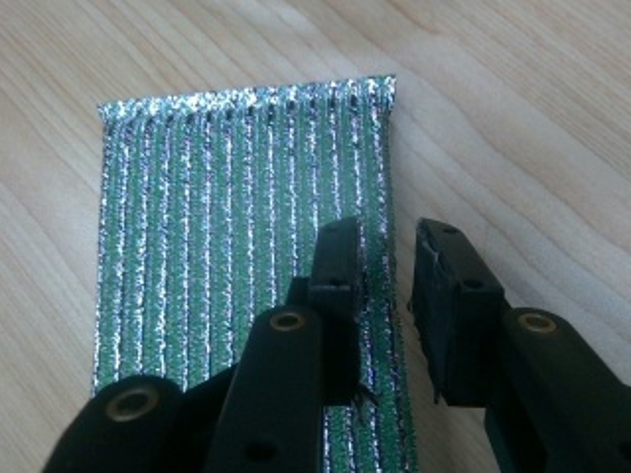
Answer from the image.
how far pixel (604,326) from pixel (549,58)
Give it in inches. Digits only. 3.4
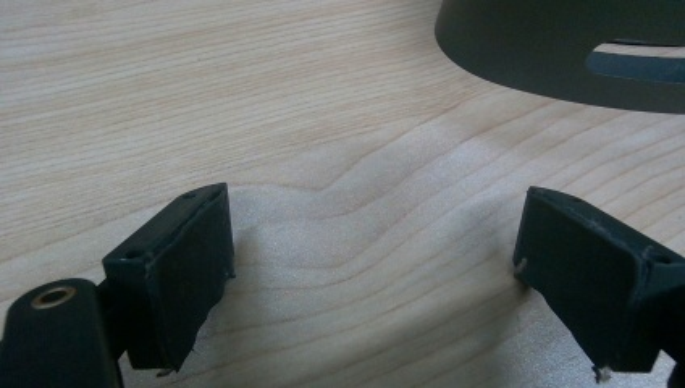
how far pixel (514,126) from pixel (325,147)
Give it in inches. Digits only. 3.5
